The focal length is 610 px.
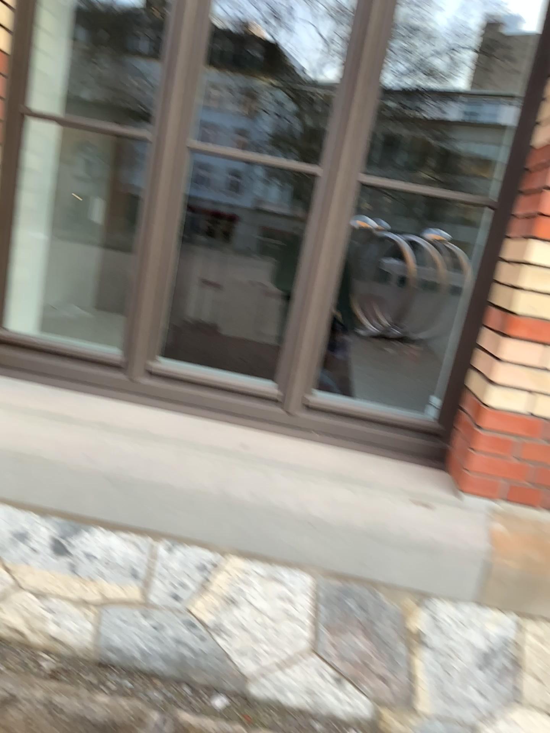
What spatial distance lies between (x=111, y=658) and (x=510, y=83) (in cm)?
228

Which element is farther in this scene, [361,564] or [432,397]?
[432,397]

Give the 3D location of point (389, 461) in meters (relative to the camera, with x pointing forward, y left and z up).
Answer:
(2.05, -0.39, -0.35)

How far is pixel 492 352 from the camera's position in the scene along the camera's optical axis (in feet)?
6.01

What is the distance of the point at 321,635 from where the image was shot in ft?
6.41

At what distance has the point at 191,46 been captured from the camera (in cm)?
192

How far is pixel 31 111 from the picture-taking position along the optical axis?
2084 mm

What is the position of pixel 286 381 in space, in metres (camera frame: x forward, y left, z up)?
(2.13, -0.04, -0.08)

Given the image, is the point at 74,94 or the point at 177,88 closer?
the point at 177,88

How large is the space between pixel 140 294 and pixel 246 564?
961 mm

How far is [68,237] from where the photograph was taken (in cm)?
448

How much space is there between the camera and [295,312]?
2.08 m

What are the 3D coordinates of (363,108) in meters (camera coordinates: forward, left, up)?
(1.94, -0.29, 0.80)

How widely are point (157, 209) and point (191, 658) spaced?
1499 mm

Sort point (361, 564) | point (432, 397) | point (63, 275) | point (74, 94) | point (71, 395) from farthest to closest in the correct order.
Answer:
point (63, 275)
point (74, 94)
point (432, 397)
point (71, 395)
point (361, 564)

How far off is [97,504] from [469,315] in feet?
4.45

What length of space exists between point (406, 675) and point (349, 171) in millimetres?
1639

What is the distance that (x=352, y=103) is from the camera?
193cm

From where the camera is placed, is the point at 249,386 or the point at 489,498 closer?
the point at 489,498

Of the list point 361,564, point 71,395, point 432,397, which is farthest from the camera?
point 432,397

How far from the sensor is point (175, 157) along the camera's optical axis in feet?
6.56

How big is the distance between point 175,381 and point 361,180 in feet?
3.13

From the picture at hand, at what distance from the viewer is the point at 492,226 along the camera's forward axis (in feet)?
6.49
